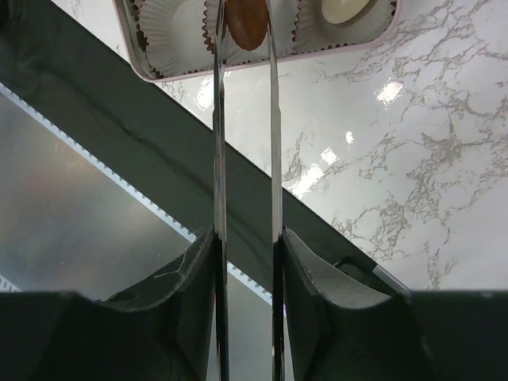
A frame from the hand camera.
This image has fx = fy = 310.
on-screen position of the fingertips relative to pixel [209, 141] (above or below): below
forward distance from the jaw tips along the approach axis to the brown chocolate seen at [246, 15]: 10.5 centimetres
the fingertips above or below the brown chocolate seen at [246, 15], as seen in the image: below
